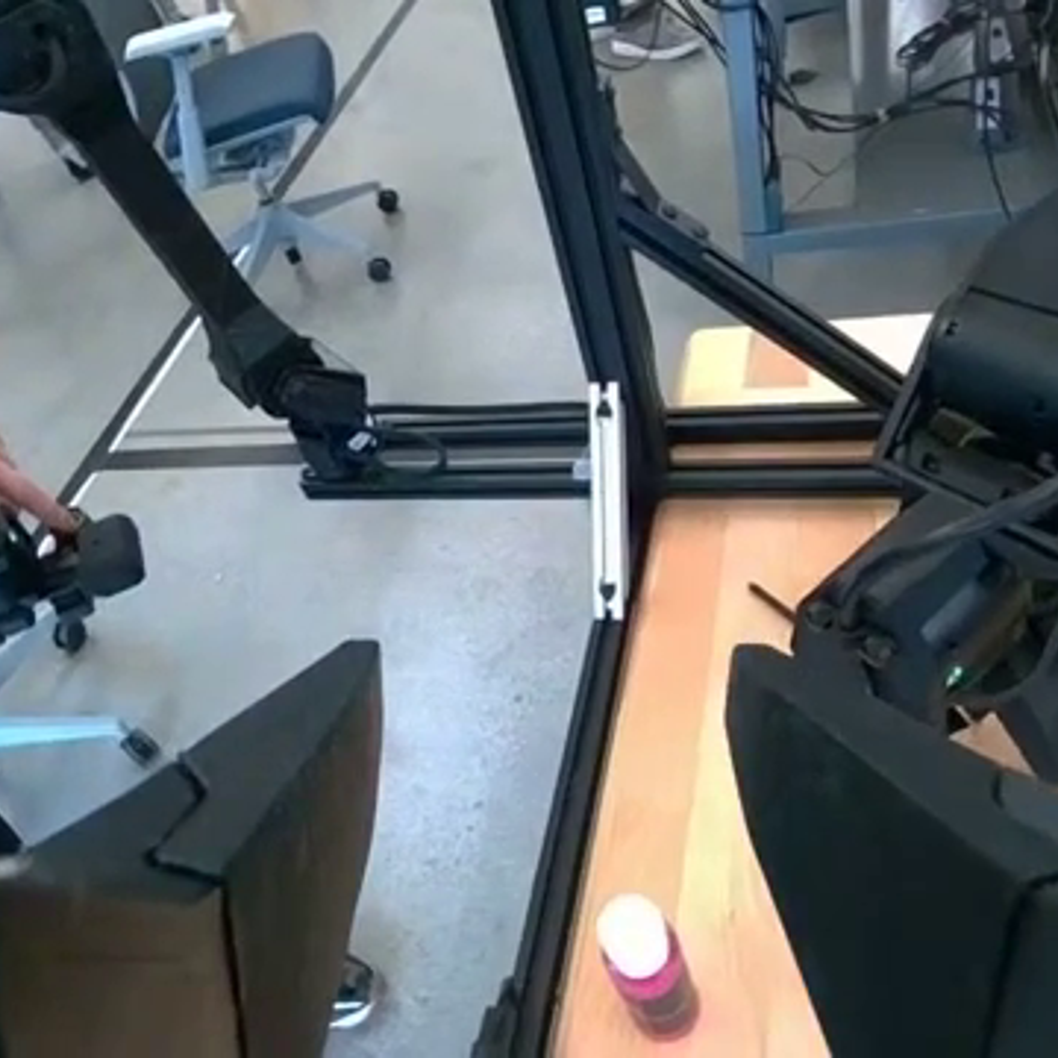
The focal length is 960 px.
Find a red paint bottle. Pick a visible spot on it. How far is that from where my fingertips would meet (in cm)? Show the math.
Where the fingertips would meet: pixel (566, 683), depth ≈ 10.9 cm
Red paint bottle: pixel (639, 941), depth ≈ 38.6 cm
Forward = object depth - fingertip depth = 38.6 - 10.9 = 27.7 cm
Right of the fingertips ≈ 5.7 cm
Down from the fingertips ≈ 15.2 cm
Total distance = sqrt(forward^2 + right^2 + down^2) = sqrt(27.7^2 + 5.7^2 + 15.2^2) = 32.1 cm
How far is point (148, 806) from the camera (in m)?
0.067
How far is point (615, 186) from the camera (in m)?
0.515
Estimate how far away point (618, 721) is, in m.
0.570
